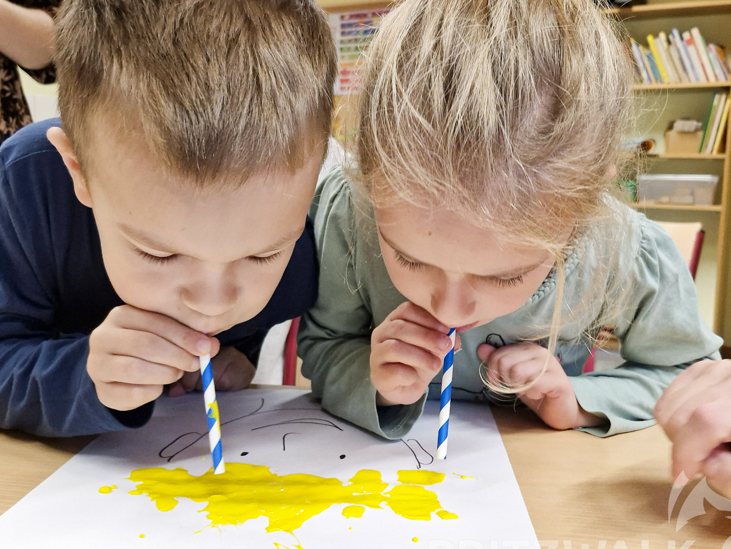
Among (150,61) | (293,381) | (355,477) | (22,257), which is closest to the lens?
(150,61)

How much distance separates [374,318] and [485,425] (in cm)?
16

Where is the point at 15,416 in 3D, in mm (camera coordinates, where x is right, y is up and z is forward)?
(-296, -120, 542)

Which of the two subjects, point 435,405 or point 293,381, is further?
point 293,381

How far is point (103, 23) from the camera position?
0.43 m

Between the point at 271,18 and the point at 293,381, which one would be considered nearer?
the point at 271,18

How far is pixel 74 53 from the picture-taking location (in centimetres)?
45

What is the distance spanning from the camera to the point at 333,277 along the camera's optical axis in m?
0.66

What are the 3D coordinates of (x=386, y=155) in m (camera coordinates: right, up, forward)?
(0.01, 0.08, 0.44)

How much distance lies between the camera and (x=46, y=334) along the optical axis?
62 centimetres

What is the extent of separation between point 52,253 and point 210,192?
278mm

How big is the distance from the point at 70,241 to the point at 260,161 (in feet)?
0.93

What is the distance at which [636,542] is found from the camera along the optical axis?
1.32 feet

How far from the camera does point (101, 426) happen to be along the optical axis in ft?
1.71

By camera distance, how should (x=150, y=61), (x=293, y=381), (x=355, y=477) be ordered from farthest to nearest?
(x=293, y=381), (x=355, y=477), (x=150, y=61)

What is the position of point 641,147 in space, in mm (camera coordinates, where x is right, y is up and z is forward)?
(245, 113, 566)

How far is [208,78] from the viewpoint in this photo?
41cm

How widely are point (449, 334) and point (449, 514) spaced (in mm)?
148

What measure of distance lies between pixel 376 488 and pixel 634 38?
113 inches

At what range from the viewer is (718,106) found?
2.63m

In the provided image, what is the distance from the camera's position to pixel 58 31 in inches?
18.7

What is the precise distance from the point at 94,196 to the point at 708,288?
2989 mm

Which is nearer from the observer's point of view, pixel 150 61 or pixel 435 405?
pixel 150 61
